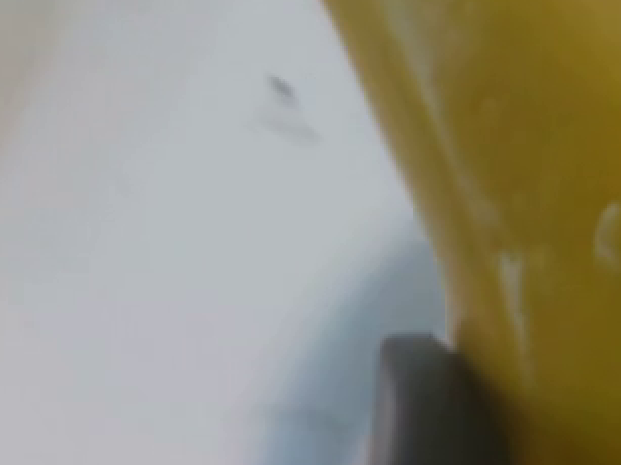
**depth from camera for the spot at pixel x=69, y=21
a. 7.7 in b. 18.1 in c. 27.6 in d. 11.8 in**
d

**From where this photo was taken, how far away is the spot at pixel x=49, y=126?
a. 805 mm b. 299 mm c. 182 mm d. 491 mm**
b

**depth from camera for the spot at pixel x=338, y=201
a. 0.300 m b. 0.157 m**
a

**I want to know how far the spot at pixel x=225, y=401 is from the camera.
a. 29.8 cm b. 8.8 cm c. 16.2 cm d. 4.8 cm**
a

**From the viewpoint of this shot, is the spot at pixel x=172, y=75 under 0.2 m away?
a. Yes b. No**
b

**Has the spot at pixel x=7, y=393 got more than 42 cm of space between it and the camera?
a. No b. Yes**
a

